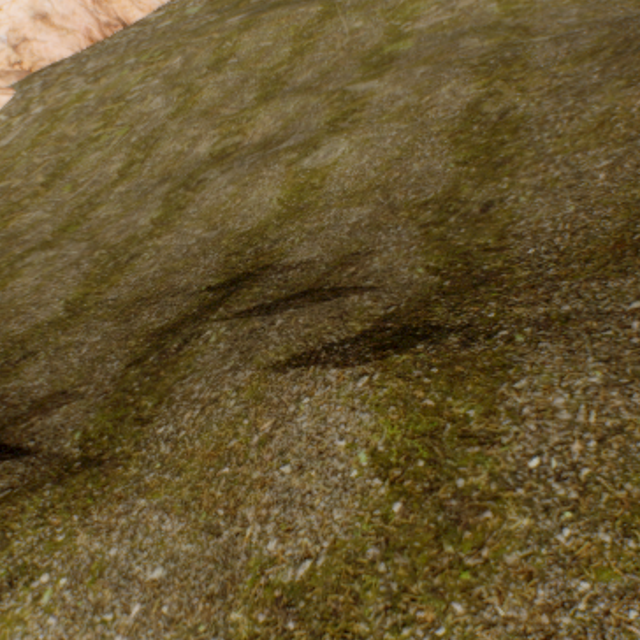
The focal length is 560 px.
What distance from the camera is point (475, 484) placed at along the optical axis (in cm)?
386

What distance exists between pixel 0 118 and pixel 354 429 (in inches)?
962

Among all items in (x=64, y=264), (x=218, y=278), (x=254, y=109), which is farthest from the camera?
(x=254, y=109)

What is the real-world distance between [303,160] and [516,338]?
7441 mm

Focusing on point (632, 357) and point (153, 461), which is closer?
point (632, 357)

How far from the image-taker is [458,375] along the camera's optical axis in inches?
184

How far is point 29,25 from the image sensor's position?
2730 cm

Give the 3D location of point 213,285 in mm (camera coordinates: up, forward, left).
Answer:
(526, 8305, 1617)

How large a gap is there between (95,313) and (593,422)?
24.4ft

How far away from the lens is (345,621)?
3566mm

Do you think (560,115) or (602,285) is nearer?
(602,285)

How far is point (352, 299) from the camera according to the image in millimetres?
6426

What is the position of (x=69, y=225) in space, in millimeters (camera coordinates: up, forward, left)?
(2346, 13340, 6237)

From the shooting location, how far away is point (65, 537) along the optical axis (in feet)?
15.3

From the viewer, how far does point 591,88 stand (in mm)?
8746

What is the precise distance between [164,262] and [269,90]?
8.26 meters

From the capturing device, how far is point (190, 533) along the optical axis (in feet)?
14.4

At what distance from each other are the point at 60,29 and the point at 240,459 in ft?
103

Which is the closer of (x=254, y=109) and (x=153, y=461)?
(x=153, y=461)

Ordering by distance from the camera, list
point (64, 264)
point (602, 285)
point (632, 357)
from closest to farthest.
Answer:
point (632, 357), point (602, 285), point (64, 264)

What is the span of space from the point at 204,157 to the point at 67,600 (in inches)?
460

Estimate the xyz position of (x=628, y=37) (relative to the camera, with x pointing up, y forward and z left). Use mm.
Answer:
(4801, 9877, -5174)

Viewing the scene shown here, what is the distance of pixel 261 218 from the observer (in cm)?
1021
